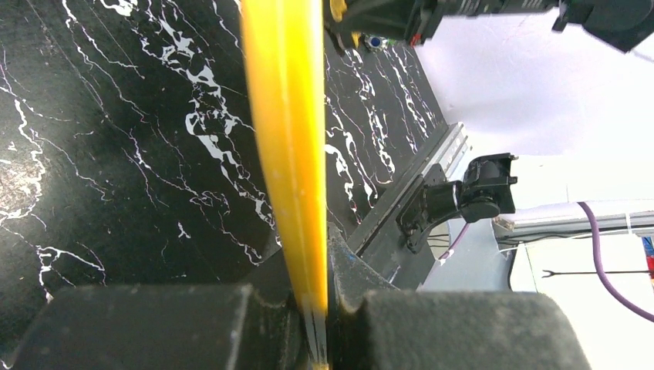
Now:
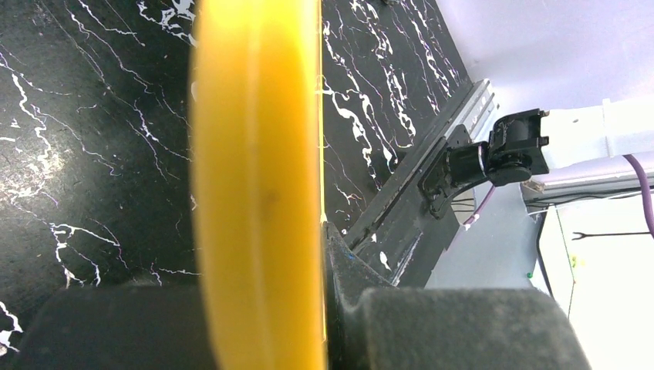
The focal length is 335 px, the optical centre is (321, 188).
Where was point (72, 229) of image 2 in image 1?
[58, 252]
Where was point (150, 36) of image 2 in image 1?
[150, 70]
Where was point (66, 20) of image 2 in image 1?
[72, 52]
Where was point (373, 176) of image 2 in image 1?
[354, 209]
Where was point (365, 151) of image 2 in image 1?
[347, 186]
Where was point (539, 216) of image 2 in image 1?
[510, 254]
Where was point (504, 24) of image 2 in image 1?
[476, 74]
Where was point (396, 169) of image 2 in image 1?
[376, 203]
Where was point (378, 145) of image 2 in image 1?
[359, 180]
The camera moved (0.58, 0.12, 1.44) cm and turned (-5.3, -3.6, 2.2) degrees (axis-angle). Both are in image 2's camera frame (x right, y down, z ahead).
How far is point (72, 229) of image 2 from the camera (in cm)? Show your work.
In image 1: (58, 252)
Lens distortion: small
With the camera's turn undone = (58, 252) rotated by (5.3, 3.6, -2.2) degrees = (96, 227)
Shift in x = 96 - 72 = 24 px
Pixels from centre = 96 - 321 = -225 px
Depth = (focal length * move right - pixels from centre * move ahead) / shift = (335 * 0.58 - (-225) * 1.44) / 24 = (194.3 - (-324)) / 24 = 518.3 / 24 = 21.6 cm
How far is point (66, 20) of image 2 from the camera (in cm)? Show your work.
In image 1: (72, 52)
Lens distortion: small
With the camera's turn undone = (72, 52) rotated by (5.3, 3.6, -2.2) degrees = (89, 31)
Shift in x = 89 - 66 = 23 px
Pixels from centre = 89 - 321 = -232 px
Depth = (focal length * move right - pixels from centre * move ahead) / shift = (335 * 0.58 - (-232) * 1.44) / 23 = (194.3 - (-334.08)) / 23 = 528.38 / 23 = 23.0 cm
